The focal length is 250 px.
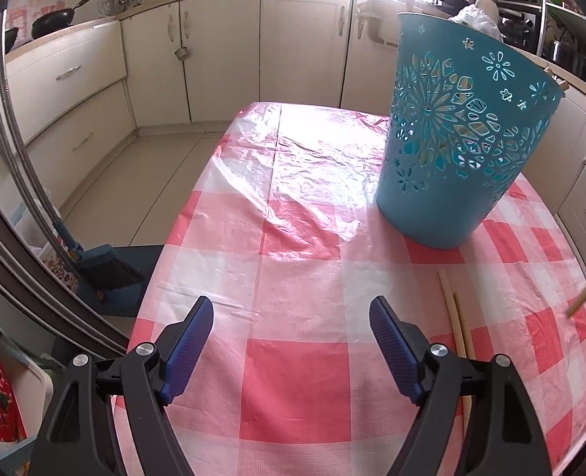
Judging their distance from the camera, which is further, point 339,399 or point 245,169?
point 245,169

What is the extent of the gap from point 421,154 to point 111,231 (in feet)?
3.065

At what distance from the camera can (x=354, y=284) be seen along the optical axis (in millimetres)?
150

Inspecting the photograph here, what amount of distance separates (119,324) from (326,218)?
0.612 m

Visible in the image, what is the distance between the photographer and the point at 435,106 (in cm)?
10.8

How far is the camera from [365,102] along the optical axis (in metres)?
0.954

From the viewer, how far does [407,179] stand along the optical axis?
0.156 metres

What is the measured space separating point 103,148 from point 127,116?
24.5 cm

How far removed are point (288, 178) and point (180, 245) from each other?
4.35 inches

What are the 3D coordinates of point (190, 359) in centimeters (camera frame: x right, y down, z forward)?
(-4.2, 5.0, 8.6)

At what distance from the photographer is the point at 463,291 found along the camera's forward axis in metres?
0.148

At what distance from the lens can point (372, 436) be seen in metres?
0.088

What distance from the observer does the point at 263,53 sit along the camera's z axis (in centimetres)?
82.4

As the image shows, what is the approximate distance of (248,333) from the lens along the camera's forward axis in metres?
0.124

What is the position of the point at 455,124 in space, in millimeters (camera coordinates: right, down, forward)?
(90, -63, 104)

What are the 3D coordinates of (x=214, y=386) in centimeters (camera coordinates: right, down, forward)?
(-3.9, 7.4, 10.2)

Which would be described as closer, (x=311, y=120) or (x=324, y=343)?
(x=324, y=343)

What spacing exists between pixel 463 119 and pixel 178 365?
0.175 meters

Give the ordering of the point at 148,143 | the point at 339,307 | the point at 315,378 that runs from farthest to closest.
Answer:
1. the point at 148,143
2. the point at 339,307
3. the point at 315,378

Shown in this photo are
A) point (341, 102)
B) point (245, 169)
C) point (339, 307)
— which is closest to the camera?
point (339, 307)

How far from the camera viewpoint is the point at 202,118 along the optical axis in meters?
1.086

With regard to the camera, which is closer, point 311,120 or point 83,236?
point 311,120

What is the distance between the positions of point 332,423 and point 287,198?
0.163m
